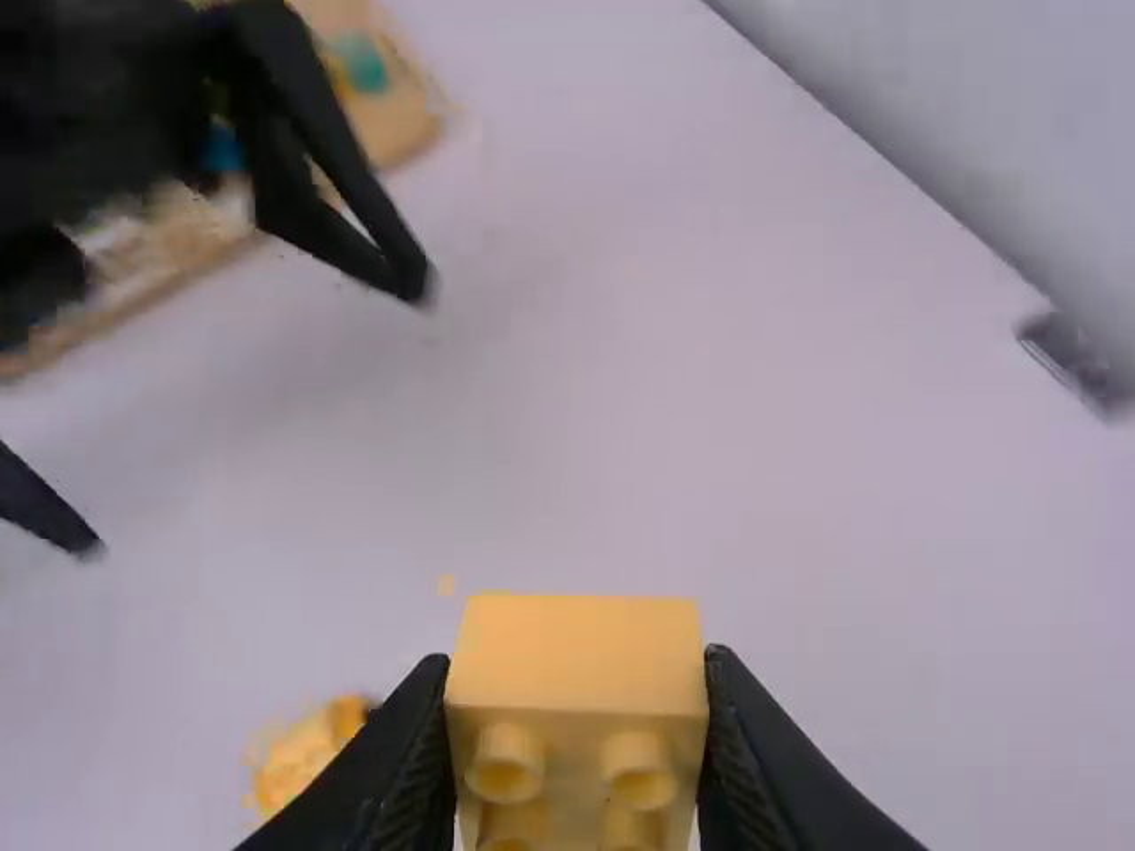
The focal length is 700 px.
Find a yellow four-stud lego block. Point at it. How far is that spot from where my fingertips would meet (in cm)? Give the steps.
Where the fingertips would meet: at (574, 688), depth ~ 9.5 cm
Yellow four-stud lego block: at (577, 710), depth ~ 8.0 cm
Forward = object depth - fingertip depth = 8.0 - 9.5 = -1.5 cm
Right of the fingertips ~ 0.0 cm
Down from the fingertips ~ -0.3 cm
Total distance = sqrt(forward**2 + right**2 + down**2) = sqrt((-1.5)**2 + 0.0**2 + (-0.3)**2) = 1.5 cm
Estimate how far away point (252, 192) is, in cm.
20.4
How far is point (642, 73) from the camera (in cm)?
47.8
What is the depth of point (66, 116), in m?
0.15
